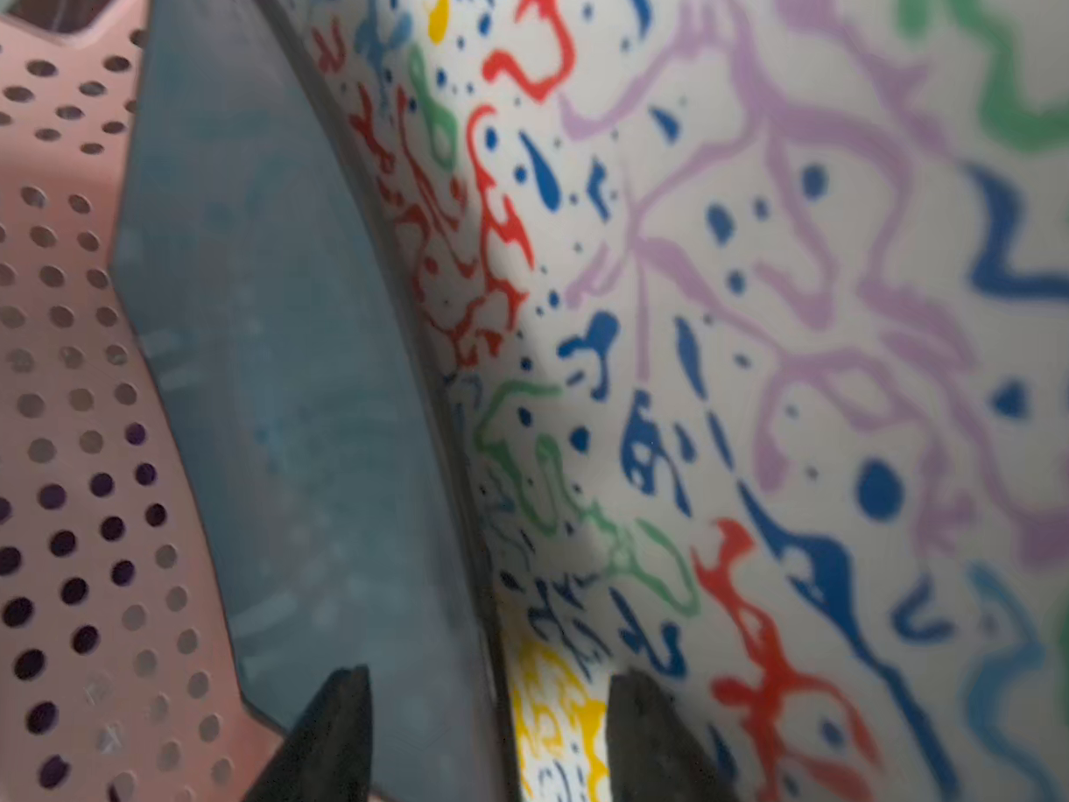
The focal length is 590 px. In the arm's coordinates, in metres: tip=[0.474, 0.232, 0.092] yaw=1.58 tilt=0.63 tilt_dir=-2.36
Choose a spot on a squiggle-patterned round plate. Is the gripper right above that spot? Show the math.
Squiggle-patterned round plate: at (850, 285)
Going straight down, the gripper lands at: (549, 661)
Gap right in the picture ≈ 0.043 m
Gap up in the picture ≈ 0.059 m
Picture right, in the arm's axes = (cos(yaw), sin(yaw)) = (cos(1.58), sin(1.58)) = (-0.009, 1.000)
Picture up, in the arm's axes = (-sin(yaw), cos(yaw)) = (-1.000, -0.009)
Move = gap right * picture right + gap up * picture up = 0.043 * (-0.009, 1.000) + 0.059 * (-1.000, -0.009) = (-0.059, 0.042) m
Target = tip + move = (0.474, 0.232) + (-0.059, 0.042) = (0.415, 0.274) m
Length of the move = sqrt((-0.059)^2 + 0.042^2) = 0.072 m
Lined up (within 0.02 m)? 0.072 >= 0.02, so no
